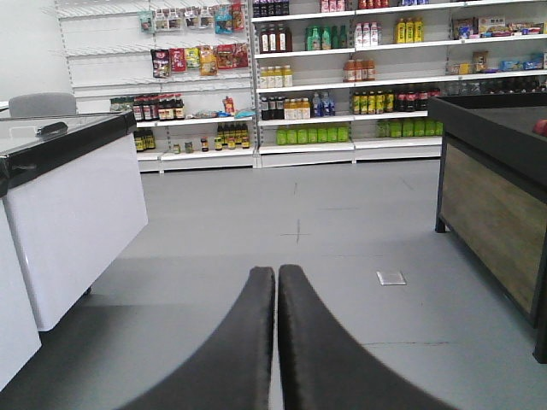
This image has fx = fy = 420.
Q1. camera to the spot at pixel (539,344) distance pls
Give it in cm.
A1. 141.7

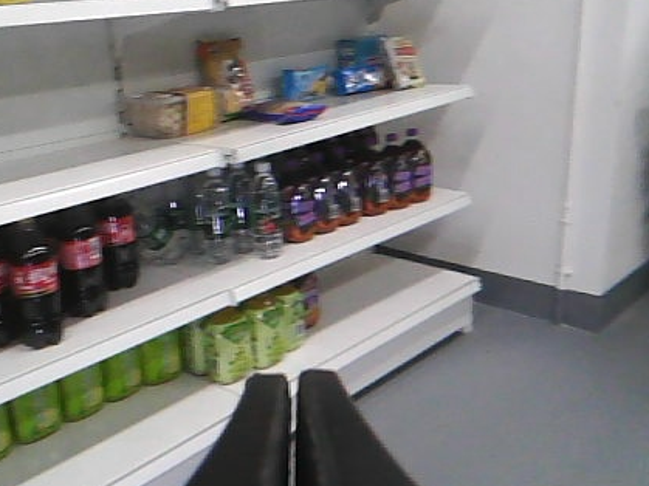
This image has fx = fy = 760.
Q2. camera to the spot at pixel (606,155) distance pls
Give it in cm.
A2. 205.9

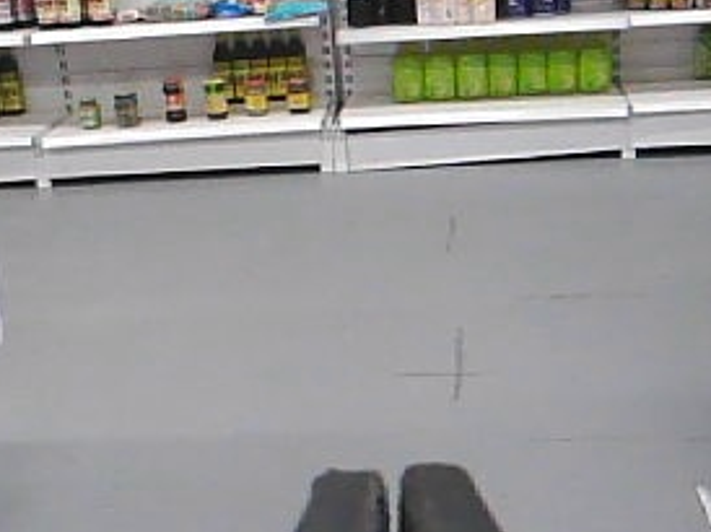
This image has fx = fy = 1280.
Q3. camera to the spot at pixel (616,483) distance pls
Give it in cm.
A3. 205.3

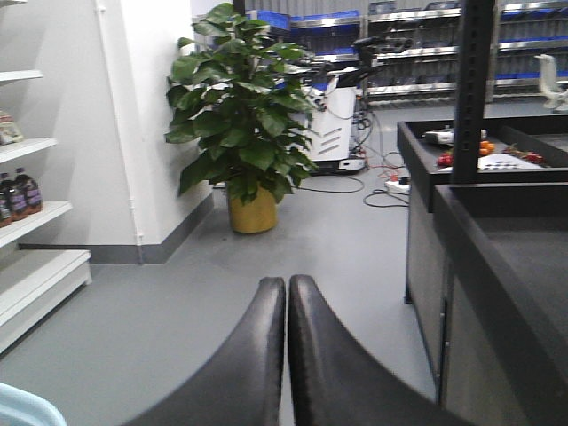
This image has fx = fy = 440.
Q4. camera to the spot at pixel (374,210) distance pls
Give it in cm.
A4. 292.4

